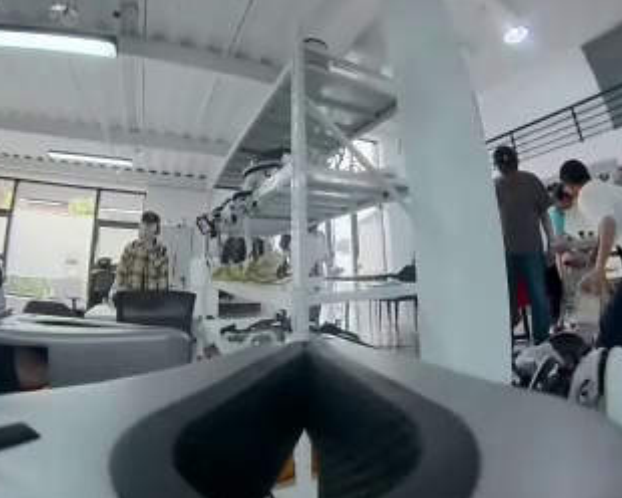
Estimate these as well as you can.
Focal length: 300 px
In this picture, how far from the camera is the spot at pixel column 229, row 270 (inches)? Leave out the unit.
75.7

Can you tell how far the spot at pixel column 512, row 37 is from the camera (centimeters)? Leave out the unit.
380.2

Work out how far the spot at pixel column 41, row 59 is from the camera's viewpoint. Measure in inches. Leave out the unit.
67.4

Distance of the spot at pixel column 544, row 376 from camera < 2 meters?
yes

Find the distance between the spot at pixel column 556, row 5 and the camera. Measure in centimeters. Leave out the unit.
334.9

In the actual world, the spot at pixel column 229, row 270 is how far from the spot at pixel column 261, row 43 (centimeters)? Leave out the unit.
164.9

